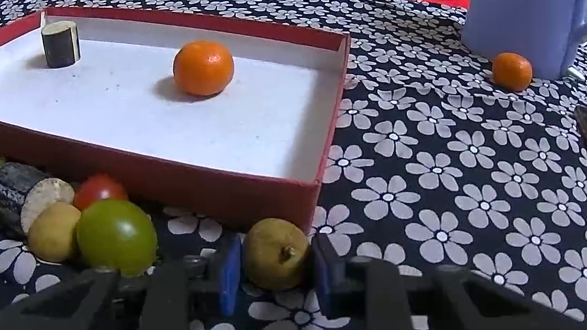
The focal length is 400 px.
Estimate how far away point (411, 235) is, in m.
0.186
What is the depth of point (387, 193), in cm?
21.1
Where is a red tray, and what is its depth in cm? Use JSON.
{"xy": [201, 179], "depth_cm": 17.3}
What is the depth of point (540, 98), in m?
0.340
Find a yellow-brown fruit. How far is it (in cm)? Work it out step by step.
Position in the image: (277, 253)
Edges: (275, 218), (275, 291)
Apparent size = 291 - 218 = 73 px
Real size ≈ 2.6 cm
Distance = focal length * real size / apparent size = 400 * 2.6 / 73 = 14.2 cm
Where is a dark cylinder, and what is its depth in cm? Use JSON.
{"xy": [60, 44], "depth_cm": 30.6}
